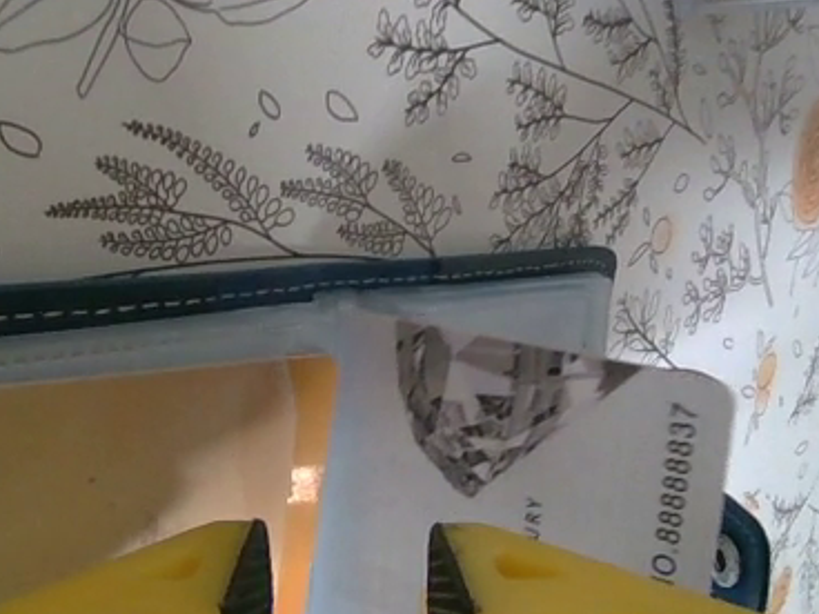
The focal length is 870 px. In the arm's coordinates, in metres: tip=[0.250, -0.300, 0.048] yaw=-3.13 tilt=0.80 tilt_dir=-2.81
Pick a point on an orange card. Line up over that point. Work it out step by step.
Orange card: pixel (107, 488)
Where the gripper would land: (227, 490)
Gap right in the picture ≈ -0.017 m
Gap up in the picture ≈ 0.006 m
Picture right, in the arm's axes = (cos(yaw), sin(yaw)) = (cos(-3.13), sin(-3.13)) = (-1.000, -0.012)
Picture up, in the arm's axes = (-sin(yaw), cos(yaw)) = (0.012, -1.000)
Move = gap right × picture right + gap up × picture up = -0.017 × (-1.000, -0.012) + 0.006 × (0.012, -1.000) = (0.017, -0.006) m
Goal = tip + move = (0.250, -0.300) + (0.017, -0.006) = (0.267, -0.306) m
Distance to move = √(0.017² + (-0.006)²) = 0.018 m
Lined up before moving (within 0.02 m)? 0.018 < 0.02, so yes
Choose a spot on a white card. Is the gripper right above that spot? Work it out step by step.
White card: pixel (573, 443)
Where the gripper would land: (227, 490)
Gap right in the picture ≈ 0.025 m
Gap up in the picture ≈ 0.009 m
Picture right, in the arm's axes = (cos(yaw), sin(yaw)) = (cos(-3.13), sin(-3.13)) = (-1.000, -0.012)
Picture up, in the arm's axes = (-sin(yaw), cos(yaw)) = (0.012, -1.000)
Move = gap right × picture right + gap up × picture up = 0.025 × (-1.000, -0.012) + 0.009 × (0.012, -1.000) = (-0.025, -0.009) m
Goal = tip + move = (0.250, -0.300) + (-0.025, -0.009) = (0.225, -0.309) m
Distance to move = √((-0.025)² + (-0.009)²) = 0.027 m
Lined up (within 0.02 m)? 0.027 ≥ 0.02, so no
